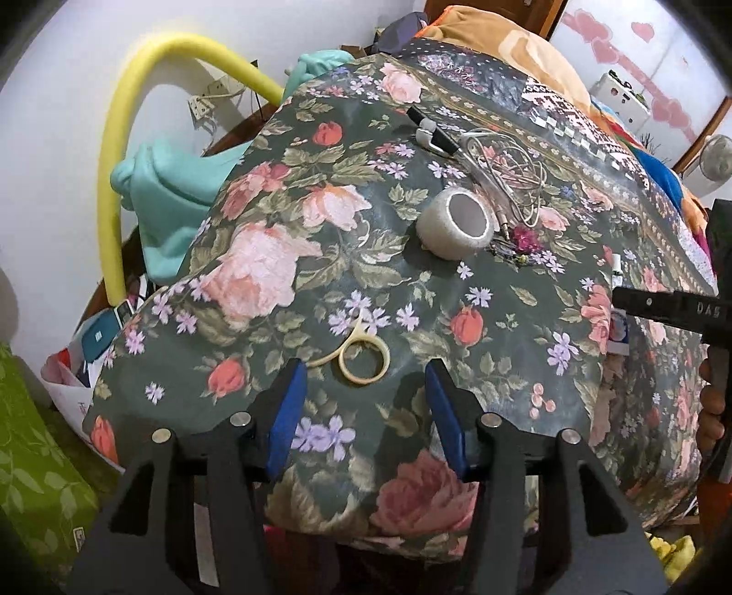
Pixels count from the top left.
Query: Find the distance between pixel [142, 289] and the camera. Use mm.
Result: 552 mm.
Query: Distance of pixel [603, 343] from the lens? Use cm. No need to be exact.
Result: 13 cm.
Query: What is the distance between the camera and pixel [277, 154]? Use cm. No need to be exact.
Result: 19 cm.
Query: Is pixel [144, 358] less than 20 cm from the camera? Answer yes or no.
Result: Yes.
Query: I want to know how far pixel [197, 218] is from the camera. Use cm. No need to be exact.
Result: 49 cm.
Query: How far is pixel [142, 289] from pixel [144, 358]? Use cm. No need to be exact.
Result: 65 cm.
